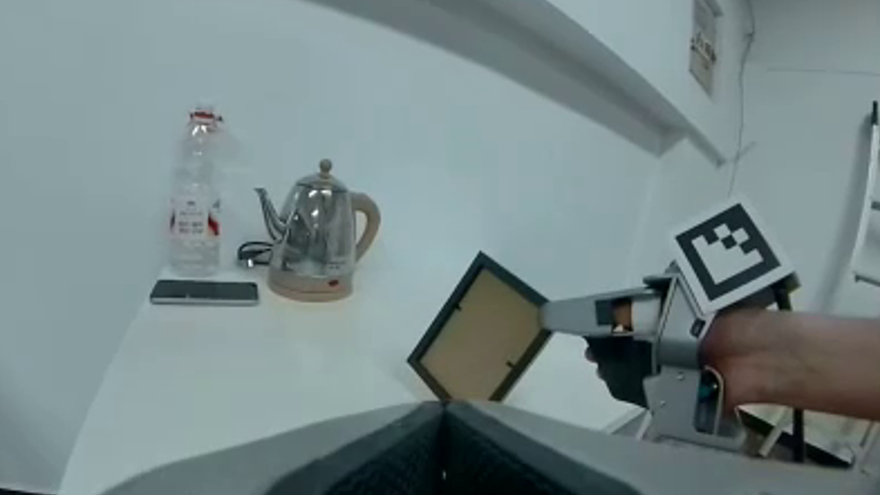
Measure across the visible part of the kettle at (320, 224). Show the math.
Physical size: about 21.9 cm
Opposite edges: (314, 175), (331, 299)
Size in pixels = sqrt((331 - 314)^2 + (299 - 175)^2) = 125 px
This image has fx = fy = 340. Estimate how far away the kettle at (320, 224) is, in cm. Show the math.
Distance from the camera = focal length * physical size / size in pixels = 340 * 21.9 / 125 = 59.6 cm
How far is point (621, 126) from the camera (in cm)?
119.9
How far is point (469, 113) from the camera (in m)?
0.844
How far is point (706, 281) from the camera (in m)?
0.185
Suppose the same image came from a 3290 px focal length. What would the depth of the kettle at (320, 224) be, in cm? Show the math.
Distance from the camera = focal length * physical size / size in pixels = 3290 * 21.9 / 125 = 576.4 cm
